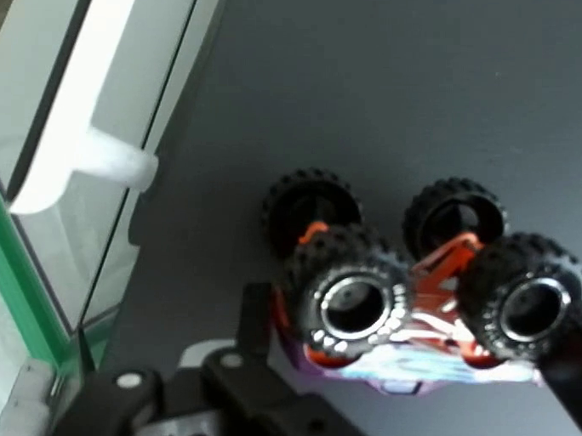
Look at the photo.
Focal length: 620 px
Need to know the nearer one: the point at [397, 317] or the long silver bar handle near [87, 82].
It looks like the point at [397, 317] is nearer.
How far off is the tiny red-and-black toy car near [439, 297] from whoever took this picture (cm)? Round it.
Roughly 15cm.
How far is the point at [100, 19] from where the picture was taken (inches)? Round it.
The camera is 7in from the point at [100, 19].
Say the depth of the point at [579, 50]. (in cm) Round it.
Approximately 20cm.
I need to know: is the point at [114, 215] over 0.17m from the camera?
Yes
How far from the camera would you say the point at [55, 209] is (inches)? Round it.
Around 14in.
